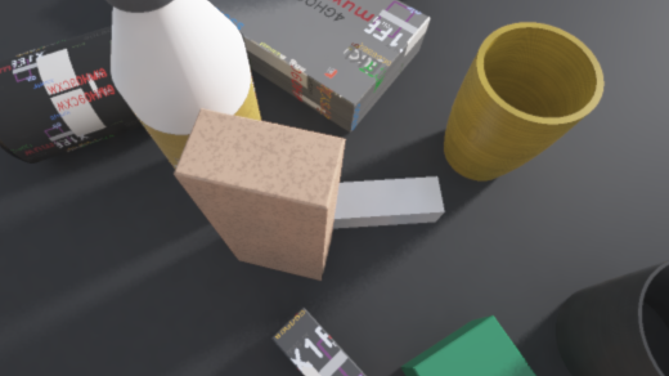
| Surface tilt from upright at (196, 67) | 26° |
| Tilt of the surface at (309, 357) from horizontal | 0° |
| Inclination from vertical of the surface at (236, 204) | 0° |
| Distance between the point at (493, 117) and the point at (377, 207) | 9 cm |
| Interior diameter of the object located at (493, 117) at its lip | 6 cm |
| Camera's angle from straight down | 23° |
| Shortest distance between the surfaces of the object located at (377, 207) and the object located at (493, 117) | 2 cm |
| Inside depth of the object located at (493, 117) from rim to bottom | 8 cm |
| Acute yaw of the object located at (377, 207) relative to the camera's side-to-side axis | 5° |
